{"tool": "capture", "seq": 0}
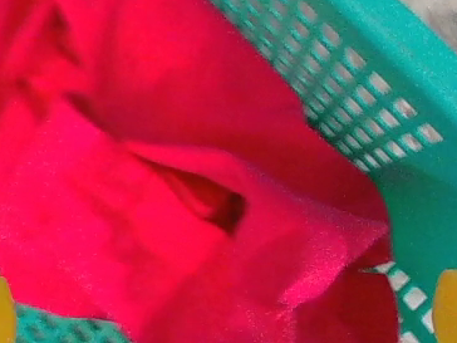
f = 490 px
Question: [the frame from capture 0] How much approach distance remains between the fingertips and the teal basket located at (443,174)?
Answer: 0.058 m

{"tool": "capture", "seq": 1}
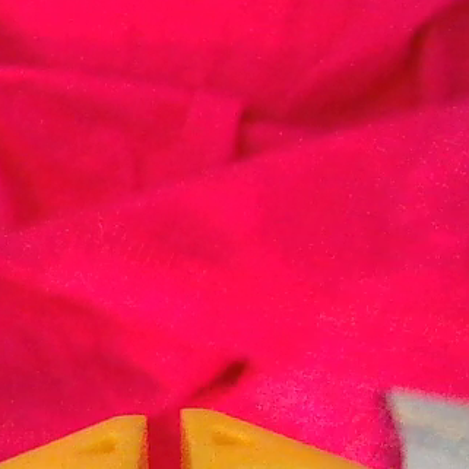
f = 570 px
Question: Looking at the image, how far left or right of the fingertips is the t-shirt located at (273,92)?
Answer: right by 0.043 m

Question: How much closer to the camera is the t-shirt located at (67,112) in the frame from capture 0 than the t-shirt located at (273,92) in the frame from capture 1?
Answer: 0.045 m

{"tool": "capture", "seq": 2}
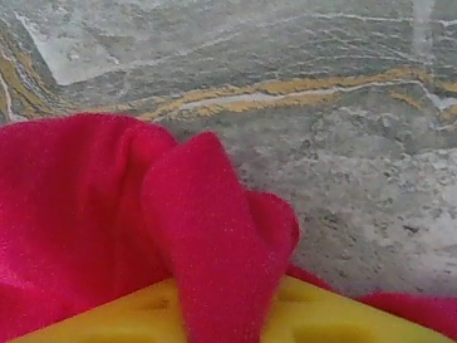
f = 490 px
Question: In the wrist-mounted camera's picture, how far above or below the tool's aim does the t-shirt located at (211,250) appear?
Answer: up by 0.020 m

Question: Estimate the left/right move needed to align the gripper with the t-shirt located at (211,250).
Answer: left by 0.002 m

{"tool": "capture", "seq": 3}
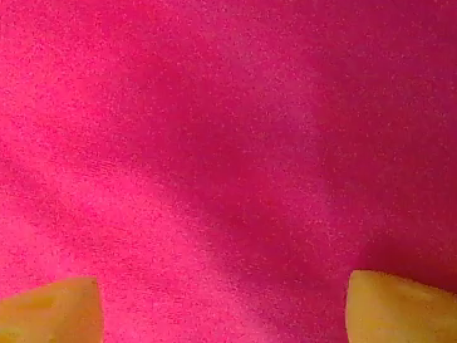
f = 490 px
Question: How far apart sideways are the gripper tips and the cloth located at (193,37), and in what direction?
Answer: left by 0.006 m

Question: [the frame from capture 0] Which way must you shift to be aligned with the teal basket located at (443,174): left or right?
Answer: right

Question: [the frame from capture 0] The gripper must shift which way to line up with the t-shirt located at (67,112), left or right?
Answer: left

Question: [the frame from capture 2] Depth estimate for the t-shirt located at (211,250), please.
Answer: 0.076 m

